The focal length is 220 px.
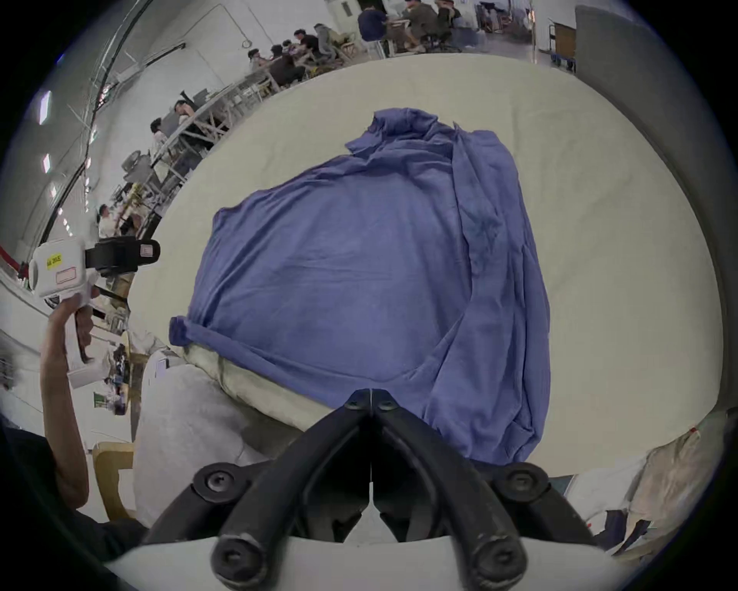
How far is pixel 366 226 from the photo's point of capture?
0.258 metres

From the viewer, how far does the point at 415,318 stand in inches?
7.88

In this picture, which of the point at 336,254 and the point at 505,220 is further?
the point at 336,254

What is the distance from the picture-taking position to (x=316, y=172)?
1.114 feet

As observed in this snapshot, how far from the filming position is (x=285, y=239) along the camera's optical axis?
29.6 cm

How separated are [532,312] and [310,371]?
0.228 meters

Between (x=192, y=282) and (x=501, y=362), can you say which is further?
(x=192, y=282)

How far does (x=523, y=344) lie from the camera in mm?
160

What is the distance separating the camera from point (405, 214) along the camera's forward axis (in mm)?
245

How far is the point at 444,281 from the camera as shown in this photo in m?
0.200

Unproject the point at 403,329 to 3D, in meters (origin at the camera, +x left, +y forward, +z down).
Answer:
(-0.032, 0.202, 0.031)

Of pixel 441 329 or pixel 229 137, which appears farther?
pixel 229 137

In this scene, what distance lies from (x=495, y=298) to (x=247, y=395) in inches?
11.82

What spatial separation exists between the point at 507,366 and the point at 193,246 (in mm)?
640

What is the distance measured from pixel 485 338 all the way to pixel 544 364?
2.58 inches

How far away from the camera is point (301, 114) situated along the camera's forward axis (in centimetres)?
52.5

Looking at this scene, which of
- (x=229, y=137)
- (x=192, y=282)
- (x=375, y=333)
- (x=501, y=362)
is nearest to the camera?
(x=501, y=362)

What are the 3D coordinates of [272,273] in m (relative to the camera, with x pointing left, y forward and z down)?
(0.131, 0.278, -0.030)

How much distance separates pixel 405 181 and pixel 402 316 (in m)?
0.187

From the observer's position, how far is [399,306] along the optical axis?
0.208m

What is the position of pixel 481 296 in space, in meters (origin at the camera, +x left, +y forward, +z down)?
(-0.102, 0.181, 0.001)

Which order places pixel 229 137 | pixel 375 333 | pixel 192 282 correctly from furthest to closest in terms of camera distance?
pixel 229 137
pixel 192 282
pixel 375 333

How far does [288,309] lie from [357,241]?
0.379ft
